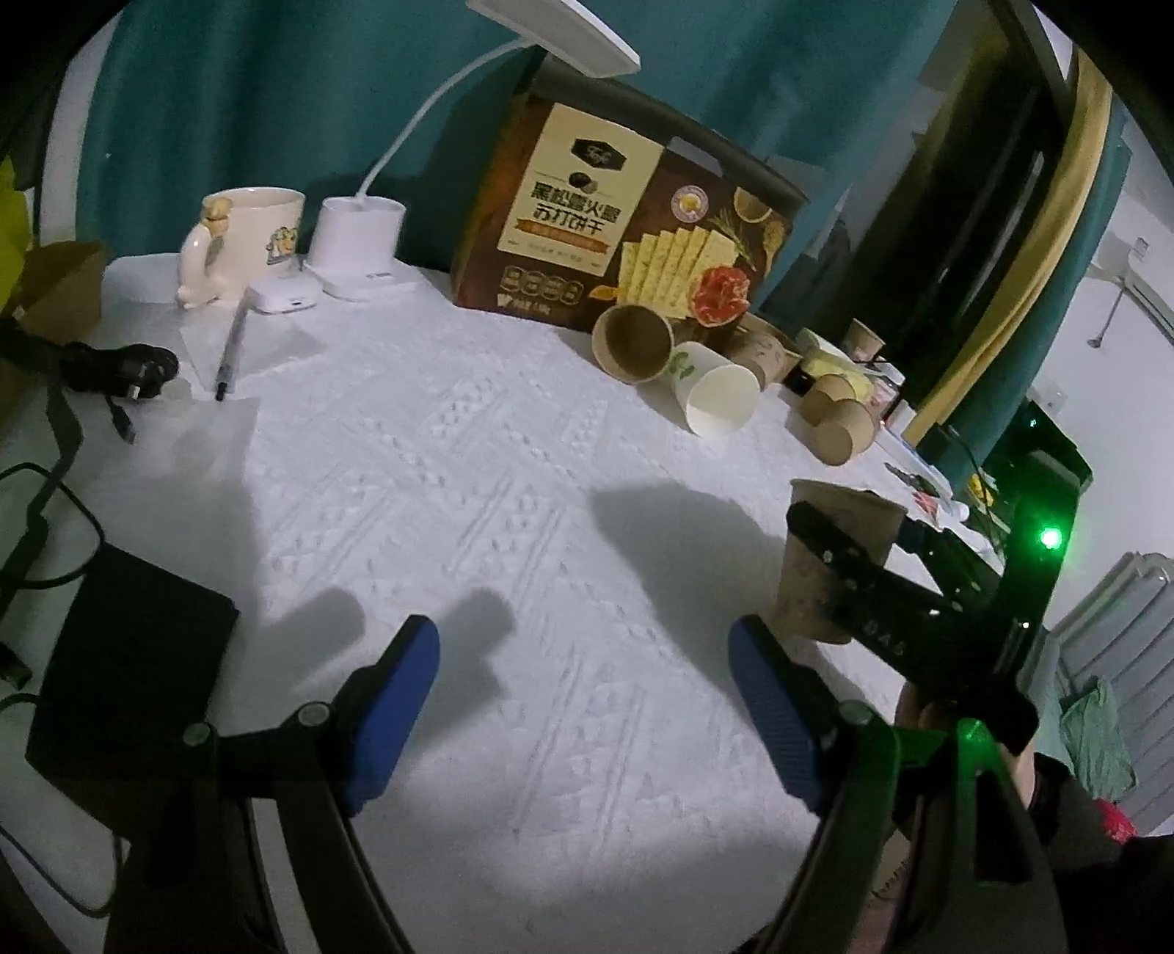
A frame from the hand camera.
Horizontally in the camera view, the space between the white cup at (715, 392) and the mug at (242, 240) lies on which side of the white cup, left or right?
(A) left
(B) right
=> A
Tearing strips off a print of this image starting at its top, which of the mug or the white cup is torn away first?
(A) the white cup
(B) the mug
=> B
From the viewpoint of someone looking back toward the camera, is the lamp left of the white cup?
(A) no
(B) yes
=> A
